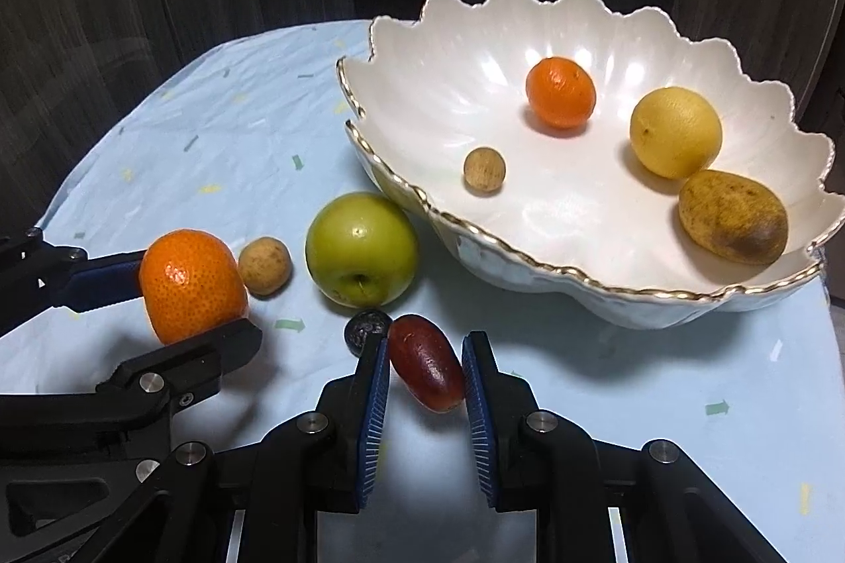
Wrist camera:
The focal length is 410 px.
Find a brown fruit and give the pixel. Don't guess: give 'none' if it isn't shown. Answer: (732, 216)
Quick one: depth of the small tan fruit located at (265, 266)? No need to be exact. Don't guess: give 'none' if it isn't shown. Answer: 17 cm
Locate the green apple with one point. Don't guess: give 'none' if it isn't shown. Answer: (361, 248)
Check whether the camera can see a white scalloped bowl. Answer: yes
